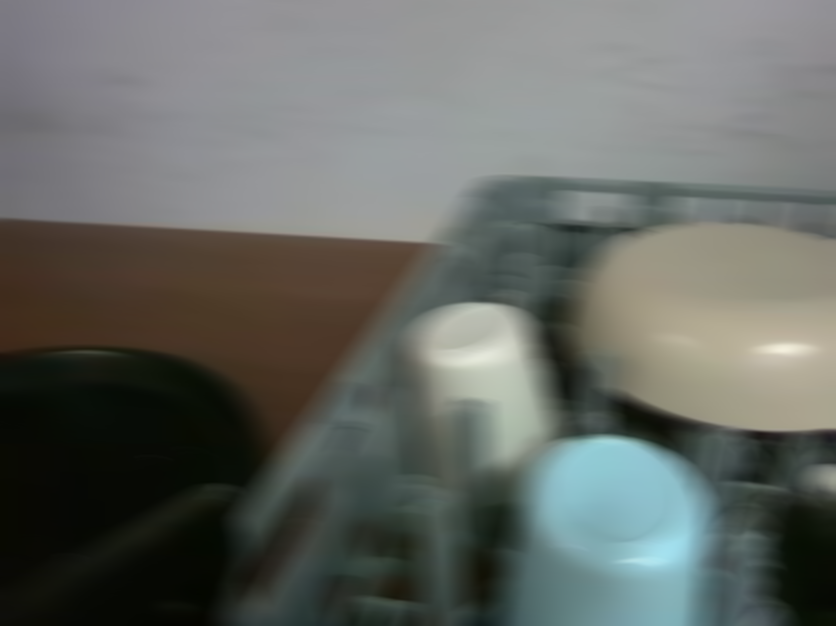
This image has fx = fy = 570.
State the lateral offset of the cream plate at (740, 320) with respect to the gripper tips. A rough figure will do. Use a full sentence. The lateral shift required before the jaws line up with the cream plate at (740, 320) is 5 in to the right.
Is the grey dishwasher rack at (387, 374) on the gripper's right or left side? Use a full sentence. To reach the grey dishwasher rack at (387, 374), the hand has to go left.
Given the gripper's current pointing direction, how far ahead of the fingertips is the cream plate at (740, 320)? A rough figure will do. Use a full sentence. Along the gripper's pointing direction, the cream plate at (740, 320) lies ahead of the fingertips by 7 in.
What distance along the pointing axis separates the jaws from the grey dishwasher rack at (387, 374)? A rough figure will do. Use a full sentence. The remaining forward travel before the fingers are even with the grey dishwasher rack at (387, 374) is 7 in.
